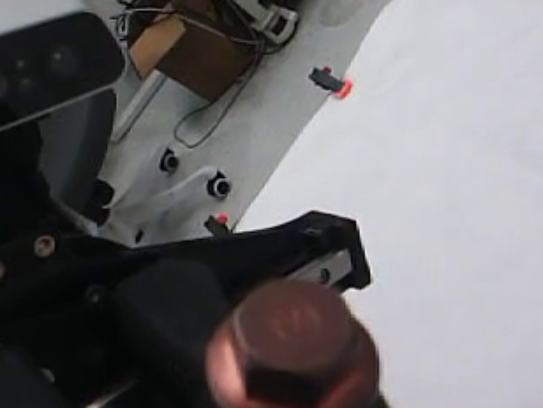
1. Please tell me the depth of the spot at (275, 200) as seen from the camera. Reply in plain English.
Approximately 29.0 inches.
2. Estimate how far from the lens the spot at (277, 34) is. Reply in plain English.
About 93.8 inches.
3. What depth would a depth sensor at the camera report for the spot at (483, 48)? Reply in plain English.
The camera is 24.9 inches from the spot at (483, 48).
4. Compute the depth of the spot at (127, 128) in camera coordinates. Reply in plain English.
Depth: 112.8 inches.
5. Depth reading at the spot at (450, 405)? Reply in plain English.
Looks like 19.8 inches.
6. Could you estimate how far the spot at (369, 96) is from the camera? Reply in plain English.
27.9 inches from the camera.
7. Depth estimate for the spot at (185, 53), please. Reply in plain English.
That's 91.9 inches.
